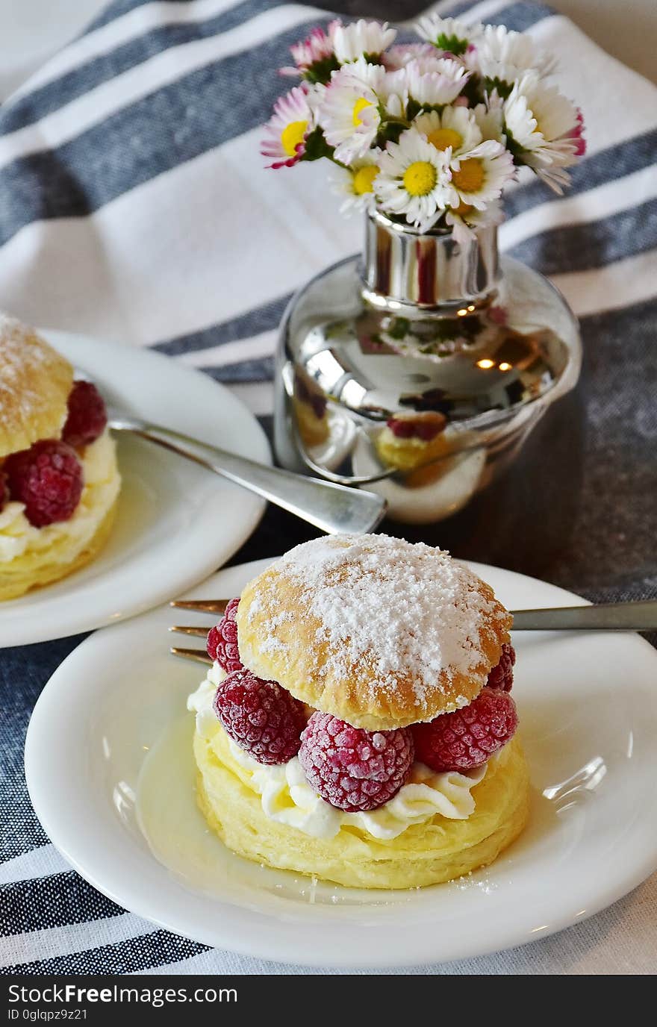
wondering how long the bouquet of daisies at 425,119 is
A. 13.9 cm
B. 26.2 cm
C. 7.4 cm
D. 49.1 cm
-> C. 7.4 cm
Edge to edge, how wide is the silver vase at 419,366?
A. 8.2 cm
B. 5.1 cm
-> A. 8.2 cm
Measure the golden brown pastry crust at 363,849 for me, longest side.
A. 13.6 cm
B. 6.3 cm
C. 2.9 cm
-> B. 6.3 cm
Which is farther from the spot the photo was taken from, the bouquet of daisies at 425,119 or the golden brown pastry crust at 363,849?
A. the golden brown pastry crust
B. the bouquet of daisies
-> B. the bouquet of daisies
